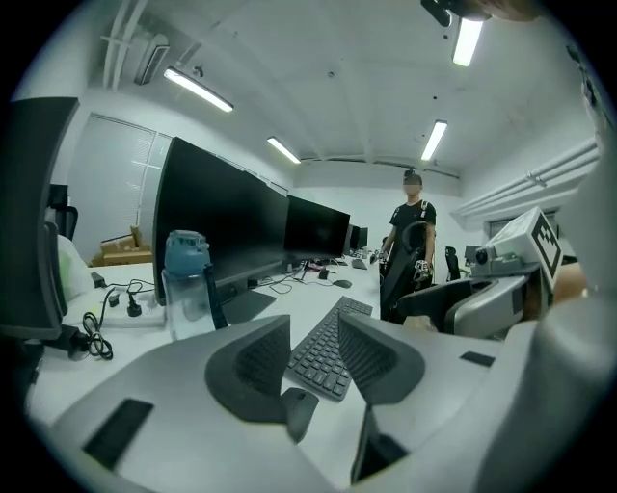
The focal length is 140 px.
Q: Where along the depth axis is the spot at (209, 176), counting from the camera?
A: About 26.6 centimeters.
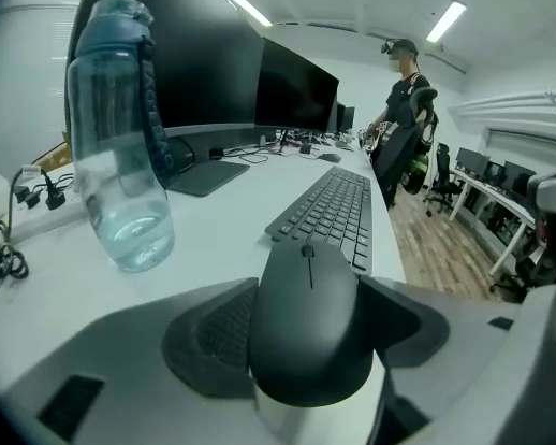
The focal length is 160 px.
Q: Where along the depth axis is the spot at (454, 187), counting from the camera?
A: About 165.9 centimeters.
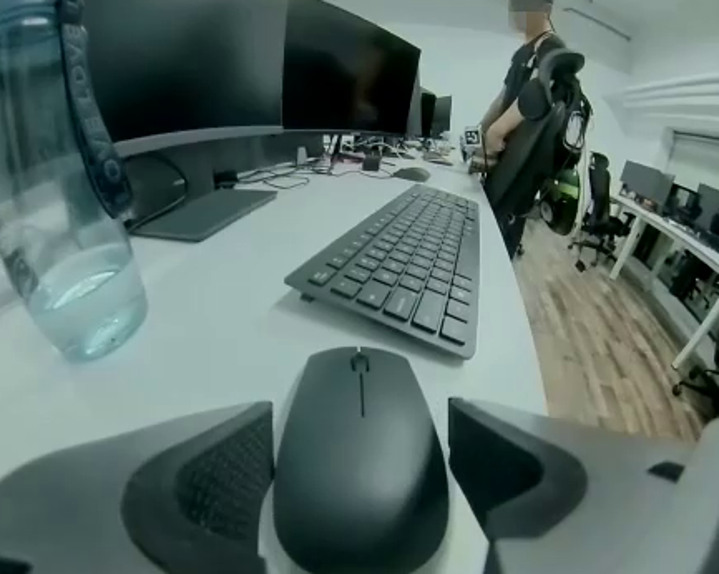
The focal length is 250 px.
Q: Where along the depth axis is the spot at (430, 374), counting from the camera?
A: About 14.2 centimeters.
